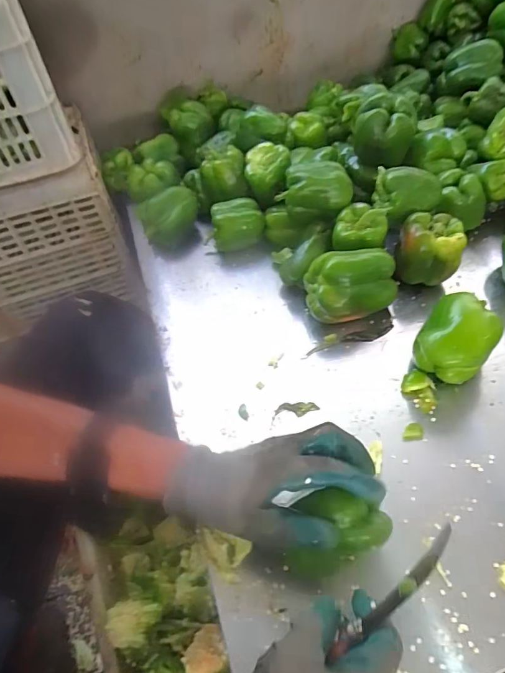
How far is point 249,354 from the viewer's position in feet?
1.934

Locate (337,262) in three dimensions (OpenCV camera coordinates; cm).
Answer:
(11.5, -9.8, 56.2)

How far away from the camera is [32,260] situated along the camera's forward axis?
83.5 centimetres

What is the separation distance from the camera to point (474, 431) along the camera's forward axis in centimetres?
47.1

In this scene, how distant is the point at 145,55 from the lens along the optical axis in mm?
1126

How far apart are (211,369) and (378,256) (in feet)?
0.926

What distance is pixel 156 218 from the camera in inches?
29.01

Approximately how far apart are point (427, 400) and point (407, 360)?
0.066m

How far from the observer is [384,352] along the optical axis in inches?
22.37

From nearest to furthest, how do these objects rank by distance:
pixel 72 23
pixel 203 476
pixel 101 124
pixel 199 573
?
1. pixel 203 476
2. pixel 199 573
3. pixel 72 23
4. pixel 101 124

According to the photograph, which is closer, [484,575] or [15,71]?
[484,575]

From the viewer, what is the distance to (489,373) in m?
0.524

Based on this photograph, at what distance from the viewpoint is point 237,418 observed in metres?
0.519

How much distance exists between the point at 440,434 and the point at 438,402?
0.044m

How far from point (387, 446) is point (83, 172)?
66.1cm

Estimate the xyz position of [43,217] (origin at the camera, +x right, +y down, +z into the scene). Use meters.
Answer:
(-0.370, -0.210, 0.788)

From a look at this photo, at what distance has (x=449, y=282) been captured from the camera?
0.650 metres

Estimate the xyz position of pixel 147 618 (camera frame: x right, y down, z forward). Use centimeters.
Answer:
(-11.5, 31.2, 45.2)

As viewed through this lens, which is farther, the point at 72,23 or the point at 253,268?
the point at 72,23

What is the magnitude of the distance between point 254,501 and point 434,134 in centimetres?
68.0

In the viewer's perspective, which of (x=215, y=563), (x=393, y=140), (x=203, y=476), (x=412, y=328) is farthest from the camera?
(x=393, y=140)

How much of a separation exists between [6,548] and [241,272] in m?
0.612

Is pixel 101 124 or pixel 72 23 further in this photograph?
pixel 101 124
